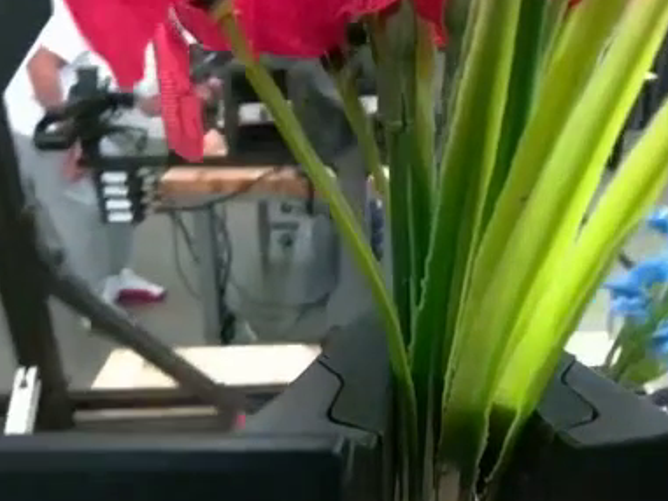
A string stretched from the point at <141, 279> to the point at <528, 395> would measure 276 centimeters.
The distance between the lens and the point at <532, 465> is 6 centimeters.
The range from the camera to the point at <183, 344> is 238 centimeters.
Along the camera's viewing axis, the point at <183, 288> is 279 centimeters out.
